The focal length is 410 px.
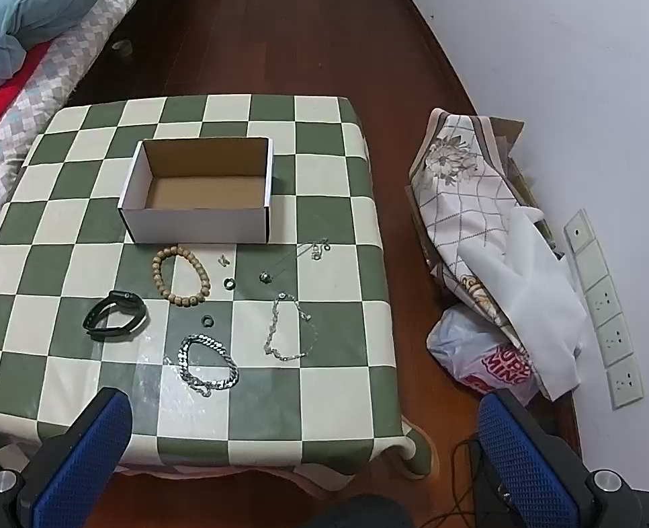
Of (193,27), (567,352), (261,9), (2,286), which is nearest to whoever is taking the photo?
(2,286)

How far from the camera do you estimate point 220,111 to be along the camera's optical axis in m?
0.648

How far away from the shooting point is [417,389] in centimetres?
89.7

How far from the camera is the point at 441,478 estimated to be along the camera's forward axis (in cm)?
79.6

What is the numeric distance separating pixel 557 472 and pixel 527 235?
2.629 ft

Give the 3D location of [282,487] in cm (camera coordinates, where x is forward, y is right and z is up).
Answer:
(75.0, -8.1, -45.3)

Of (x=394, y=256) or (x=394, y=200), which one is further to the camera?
(x=394, y=200)

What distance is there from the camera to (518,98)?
3.476ft

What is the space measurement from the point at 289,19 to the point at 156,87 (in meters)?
0.786

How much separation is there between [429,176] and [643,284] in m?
0.528

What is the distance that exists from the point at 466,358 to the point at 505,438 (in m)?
0.799

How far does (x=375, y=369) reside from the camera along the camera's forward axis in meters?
0.449

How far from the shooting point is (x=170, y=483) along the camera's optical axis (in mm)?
719

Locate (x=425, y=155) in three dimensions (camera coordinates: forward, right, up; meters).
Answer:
(0.941, 0.241, 0.256)

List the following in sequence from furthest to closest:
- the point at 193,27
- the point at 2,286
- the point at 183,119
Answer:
the point at 193,27
the point at 183,119
the point at 2,286

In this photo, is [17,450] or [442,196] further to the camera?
[442,196]

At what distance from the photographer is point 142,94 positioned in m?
1.344

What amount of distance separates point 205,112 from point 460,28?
124.3 centimetres

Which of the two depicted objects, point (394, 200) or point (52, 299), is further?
point (394, 200)

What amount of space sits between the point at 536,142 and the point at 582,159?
0.680ft

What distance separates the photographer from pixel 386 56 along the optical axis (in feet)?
5.362

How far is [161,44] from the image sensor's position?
154.9 centimetres

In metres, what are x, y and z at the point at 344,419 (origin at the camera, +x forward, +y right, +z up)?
(0.416, 0.022, -0.163)
